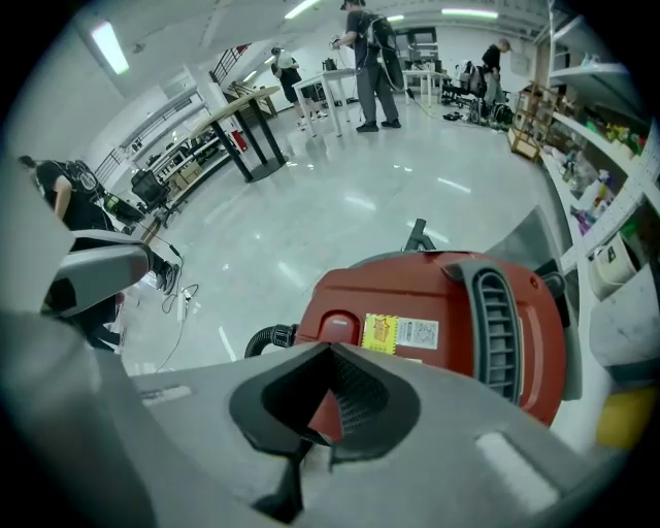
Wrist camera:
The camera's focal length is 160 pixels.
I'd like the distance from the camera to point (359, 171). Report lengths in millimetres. Maybe 1006 mm.
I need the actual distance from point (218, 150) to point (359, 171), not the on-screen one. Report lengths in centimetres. Roughly 382.0 cm.
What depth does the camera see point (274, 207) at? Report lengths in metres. Depth: 1.032 m.
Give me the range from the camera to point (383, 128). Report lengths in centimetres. 145.1 cm from the camera.
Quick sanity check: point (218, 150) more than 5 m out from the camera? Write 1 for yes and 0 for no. 0
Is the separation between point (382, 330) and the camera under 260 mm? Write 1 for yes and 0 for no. 1
